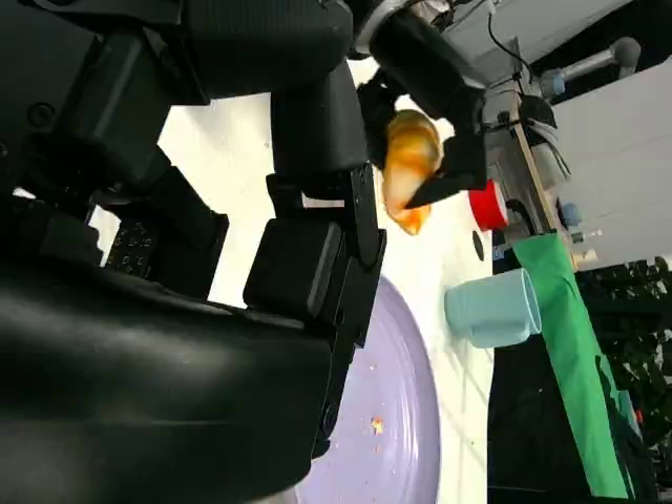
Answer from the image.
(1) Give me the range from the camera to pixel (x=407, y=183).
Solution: 0.287 m
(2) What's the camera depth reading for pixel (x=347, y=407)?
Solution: 0.264 m
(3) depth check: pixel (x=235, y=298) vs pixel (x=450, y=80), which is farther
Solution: Pixel (x=450, y=80)
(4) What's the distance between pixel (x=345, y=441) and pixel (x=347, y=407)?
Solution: 0.020 m
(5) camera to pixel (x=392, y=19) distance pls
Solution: 0.262 m
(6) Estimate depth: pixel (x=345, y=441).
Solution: 0.256 m
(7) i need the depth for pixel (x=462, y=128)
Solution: 0.267 m
